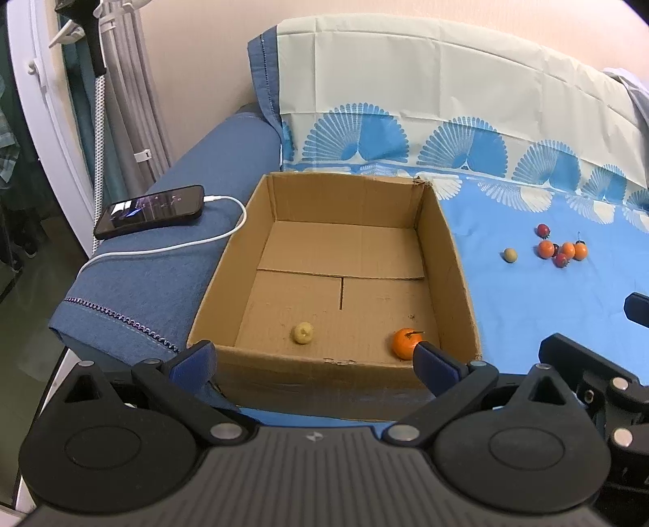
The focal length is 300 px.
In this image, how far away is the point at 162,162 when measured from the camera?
92.5 cm

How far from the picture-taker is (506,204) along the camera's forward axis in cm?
63.4

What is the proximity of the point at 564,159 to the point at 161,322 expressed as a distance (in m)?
1.038

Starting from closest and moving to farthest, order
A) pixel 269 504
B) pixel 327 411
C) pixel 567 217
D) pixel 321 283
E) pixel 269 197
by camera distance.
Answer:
pixel 269 504
pixel 327 411
pixel 321 283
pixel 269 197
pixel 567 217

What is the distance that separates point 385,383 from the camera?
0.851 feet

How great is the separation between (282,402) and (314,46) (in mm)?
742

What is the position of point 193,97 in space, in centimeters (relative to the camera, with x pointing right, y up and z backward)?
(-41.8, 58.6, -83.9)

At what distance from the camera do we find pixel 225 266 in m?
0.351

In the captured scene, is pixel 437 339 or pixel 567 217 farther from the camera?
pixel 567 217

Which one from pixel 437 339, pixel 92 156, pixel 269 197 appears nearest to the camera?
pixel 437 339

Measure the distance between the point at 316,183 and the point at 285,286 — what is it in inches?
7.31

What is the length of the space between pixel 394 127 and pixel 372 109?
2.73 inches

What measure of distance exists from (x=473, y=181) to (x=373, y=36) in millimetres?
452

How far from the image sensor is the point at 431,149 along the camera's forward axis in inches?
27.31

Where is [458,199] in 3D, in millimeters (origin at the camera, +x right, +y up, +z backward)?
(337, 169, -649)

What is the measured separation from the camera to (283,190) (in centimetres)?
51.6

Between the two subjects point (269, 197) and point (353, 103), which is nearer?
point (269, 197)

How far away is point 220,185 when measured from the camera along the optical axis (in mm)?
446

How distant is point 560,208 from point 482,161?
0.267m

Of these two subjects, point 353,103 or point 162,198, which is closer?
point 162,198

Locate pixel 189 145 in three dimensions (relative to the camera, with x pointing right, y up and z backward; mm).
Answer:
(-468, 459, -967)

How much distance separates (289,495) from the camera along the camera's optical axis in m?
0.042

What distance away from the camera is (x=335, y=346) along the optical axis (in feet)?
1.232
